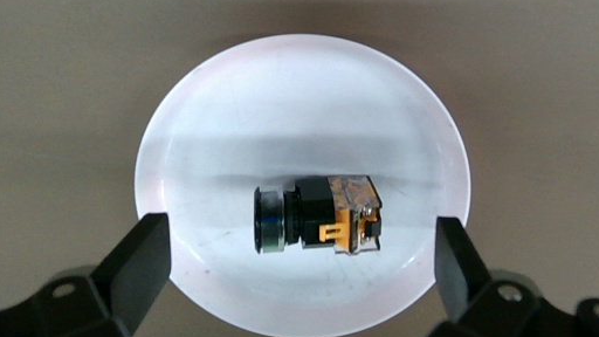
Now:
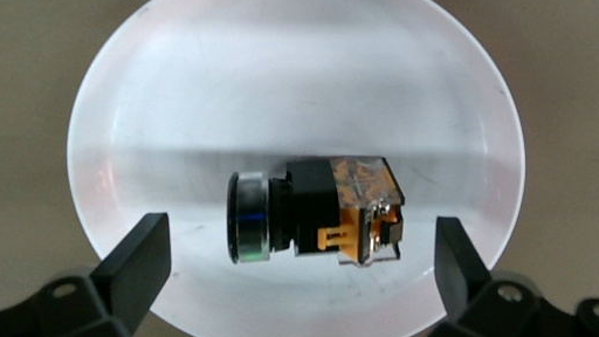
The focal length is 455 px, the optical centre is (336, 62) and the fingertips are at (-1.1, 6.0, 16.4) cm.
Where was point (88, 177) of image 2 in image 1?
[147, 192]
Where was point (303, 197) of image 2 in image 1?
[308, 203]
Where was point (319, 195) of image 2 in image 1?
[321, 202]
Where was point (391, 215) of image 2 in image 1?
[372, 216]
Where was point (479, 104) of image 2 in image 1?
[436, 135]
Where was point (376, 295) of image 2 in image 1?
[363, 286]
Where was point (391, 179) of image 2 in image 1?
[373, 191]
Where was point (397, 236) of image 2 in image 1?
[377, 232]
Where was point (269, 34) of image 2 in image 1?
[283, 85]
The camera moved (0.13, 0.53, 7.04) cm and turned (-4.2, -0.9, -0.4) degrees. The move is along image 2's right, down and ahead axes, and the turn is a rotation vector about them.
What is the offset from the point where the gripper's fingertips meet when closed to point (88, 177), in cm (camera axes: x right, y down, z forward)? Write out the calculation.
Match in image 1: (147, 192)
Lens distortion: small
Without the rotation = (147, 192) rotated by (4.2, 0.9, 0.4) degrees = (158, 155)
Disparity in x = 158 - 88 = 70 px
Pixels from centre = 158 - 336 = -178 px
Depth = (focal length * move right - pixels from centre * move ahead) / disparity = (455 * 0.13 - (-178) * 7.04) / 70 = (59.15 - (-1253.12)) / 70 = 1312.27 / 70 = 18.7 cm
Right of the camera = (x - centre x) * depth / focal length = (88 - 336) * 18.7 / 455 = -10.2 cm
Down from the camera = (y - centre y) * depth / focal length = (177 - 62) * 18.7 / 455 = 4.7 cm
Offset = (right, down, depth) - fingertips = (-10.2, 4.7, 18.7) - (-1.1, 6.0, 16.4) = (-9.1, -1.3, 2.3) cm
Is that point where the fingertips would close? no
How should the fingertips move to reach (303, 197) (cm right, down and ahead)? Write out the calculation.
Match in image 1: (308, 203)
Lens distortion: small
Without the rotation = (308, 203) rotated by (4.2, 0.9, 0.4) degrees = (315, 167)
Disparity in y = 167 - 197 = -30 px
Pixels from centre = 167 - 62 = 105 px
Depth = (focal length * move down - pixels from centre * move ahead) / disparity = (455 * 0.53 - 105 * 7.04) / (-30) = (241.15 - 739.2) / (-30) = -498.05 / (-30) = 16.6 cm
Right of the camera = (x - centre x) * depth / focal length = (303 - 336) * 16.6 / 455 = -1.2 cm
Down from the camera = (y - centre y) * depth / focal length = (197 - 62) * 16.6 / 455 = 4.9 cm
Offset = (right, down, depth) - fingertips = (-1.2, 4.9, 16.6) - (-1.1, 6.0, 16.4) = (-0.1, -1.1, 0.2) cm
Is that point where the fingertips would close? maybe
